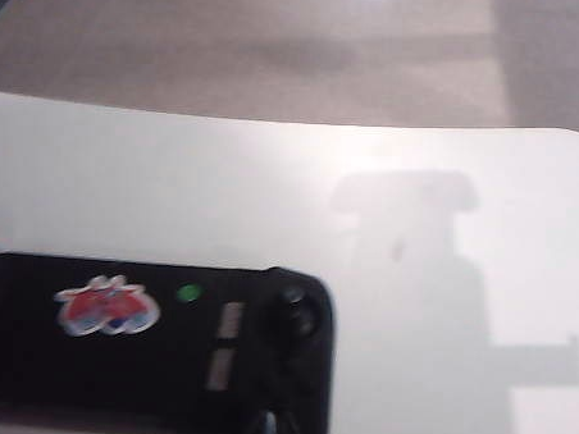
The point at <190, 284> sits 30.9 centimetres from the camera.
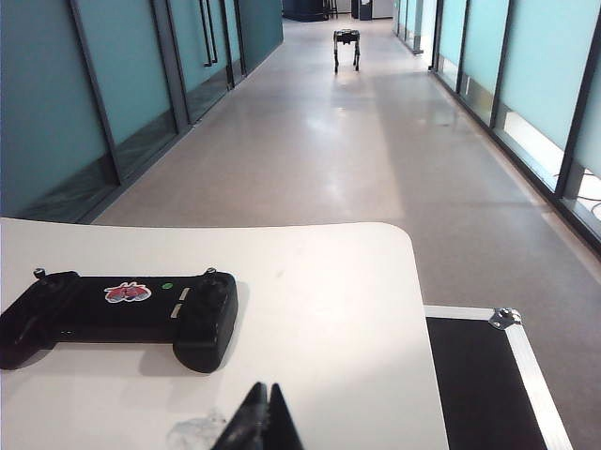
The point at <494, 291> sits 157.9 centimetres from the camera.
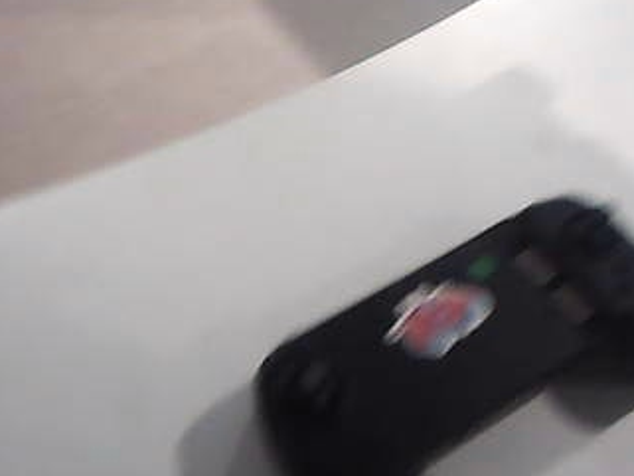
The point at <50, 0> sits 159.0 centimetres from the camera.
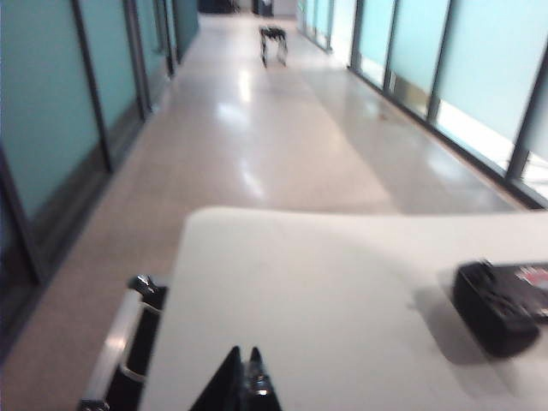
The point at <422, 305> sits 43.7 centimetres from the camera.
